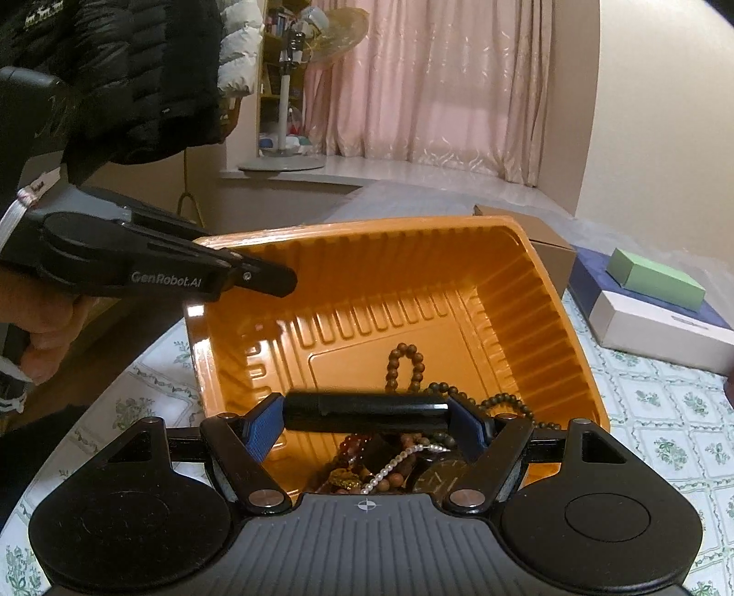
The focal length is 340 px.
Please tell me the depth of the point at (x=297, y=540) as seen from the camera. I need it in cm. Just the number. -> 4.6
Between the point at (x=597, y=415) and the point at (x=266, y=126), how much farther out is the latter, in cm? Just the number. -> 131.1
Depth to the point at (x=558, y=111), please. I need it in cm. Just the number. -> 123.0
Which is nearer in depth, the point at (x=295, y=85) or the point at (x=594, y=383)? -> point at (x=594, y=383)
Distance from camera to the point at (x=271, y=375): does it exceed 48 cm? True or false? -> False
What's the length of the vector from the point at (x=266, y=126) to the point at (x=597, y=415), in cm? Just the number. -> 182.8
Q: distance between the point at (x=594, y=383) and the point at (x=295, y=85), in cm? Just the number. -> 199.7
